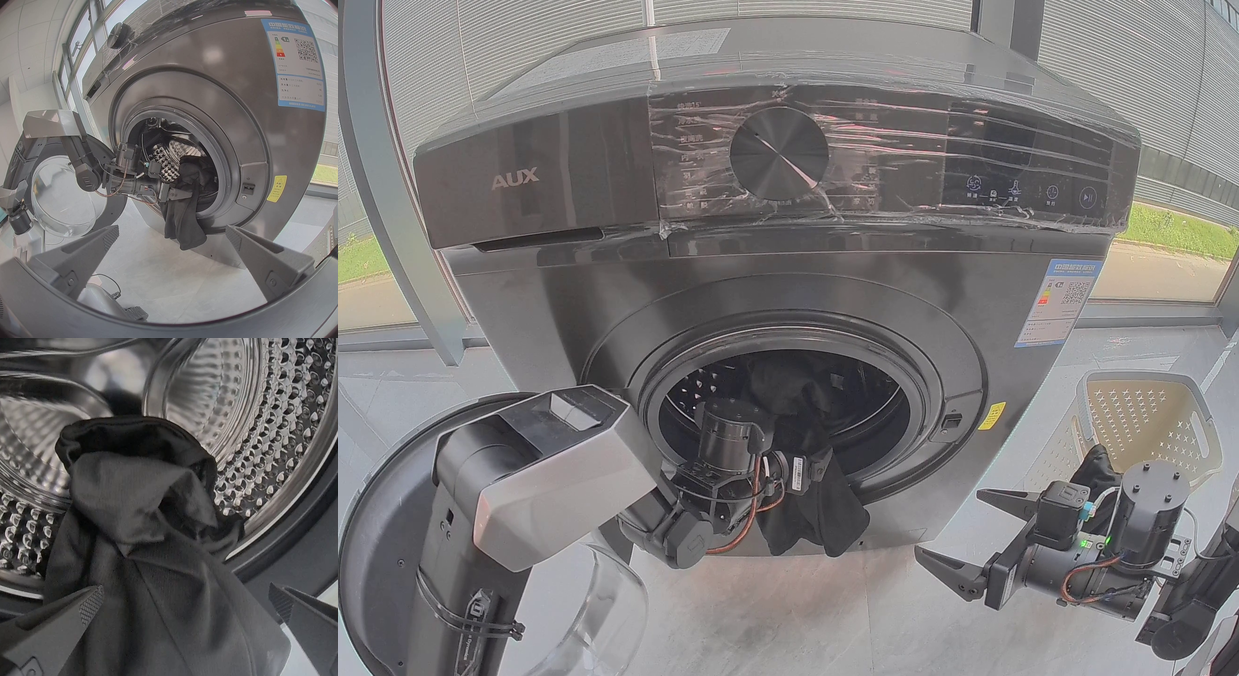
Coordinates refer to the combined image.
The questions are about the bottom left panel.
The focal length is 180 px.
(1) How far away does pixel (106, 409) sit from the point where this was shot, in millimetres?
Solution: Depth: 216 mm.
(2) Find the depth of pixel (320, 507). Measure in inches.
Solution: I'd estimate 4.5 in.
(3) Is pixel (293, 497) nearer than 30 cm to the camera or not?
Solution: Yes.
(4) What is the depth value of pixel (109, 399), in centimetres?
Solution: 20.8 cm, roughly.
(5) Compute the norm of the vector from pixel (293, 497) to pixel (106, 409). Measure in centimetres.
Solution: Estimated: 24.9 cm.
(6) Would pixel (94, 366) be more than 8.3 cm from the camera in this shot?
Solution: Yes.
